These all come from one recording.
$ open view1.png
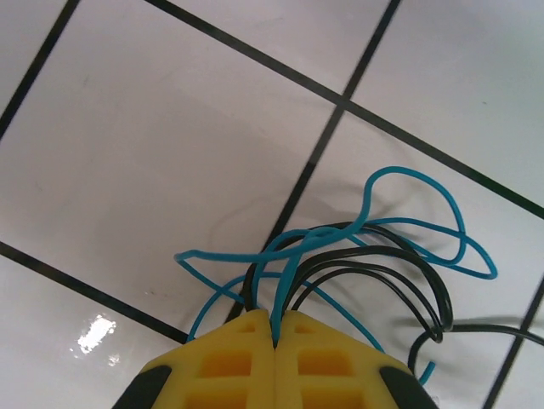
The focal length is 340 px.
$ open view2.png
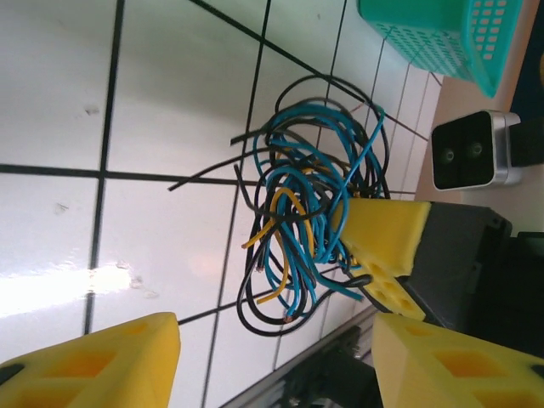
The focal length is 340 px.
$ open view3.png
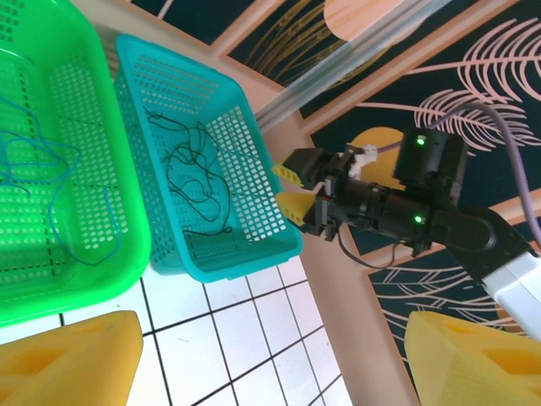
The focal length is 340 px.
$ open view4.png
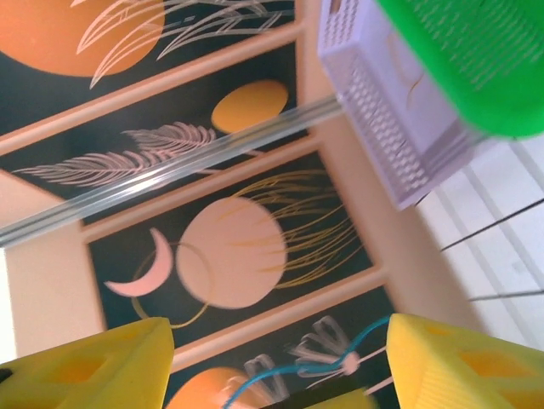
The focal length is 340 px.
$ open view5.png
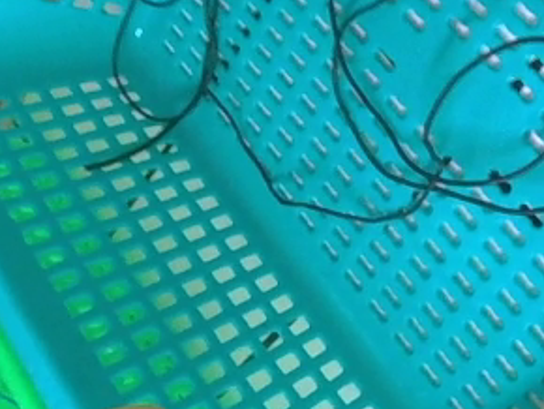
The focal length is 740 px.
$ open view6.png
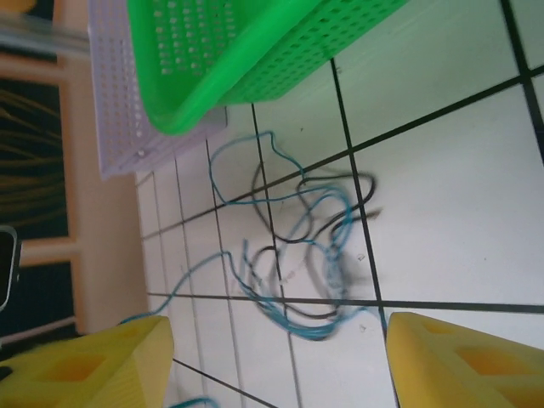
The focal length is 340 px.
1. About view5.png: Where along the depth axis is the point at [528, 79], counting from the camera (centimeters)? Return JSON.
{"estimate_cm": 22.9}
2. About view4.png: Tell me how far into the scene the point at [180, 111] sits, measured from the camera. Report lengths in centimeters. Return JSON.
{"estimate_cm": 68.2}
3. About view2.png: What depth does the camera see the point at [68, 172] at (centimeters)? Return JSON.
{"estimate_cm": 15.4}
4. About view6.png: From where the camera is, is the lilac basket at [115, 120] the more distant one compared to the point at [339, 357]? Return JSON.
{"estimate": true}
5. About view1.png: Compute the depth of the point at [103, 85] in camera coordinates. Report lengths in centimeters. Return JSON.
{"estimate_cm": 11.6}
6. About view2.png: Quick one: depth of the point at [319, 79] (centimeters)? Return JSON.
{"estimate_cm": 29.6}
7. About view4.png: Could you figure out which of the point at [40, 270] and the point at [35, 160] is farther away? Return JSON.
{"estimate": "point at [40, 270]"}
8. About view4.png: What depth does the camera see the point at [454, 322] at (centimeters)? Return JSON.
{"estimate_cm": 67.5}
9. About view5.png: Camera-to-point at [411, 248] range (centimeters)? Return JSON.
{"estimate_cm": 26.7}
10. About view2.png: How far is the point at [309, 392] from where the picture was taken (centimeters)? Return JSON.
{"estimate_cm": 42.7}
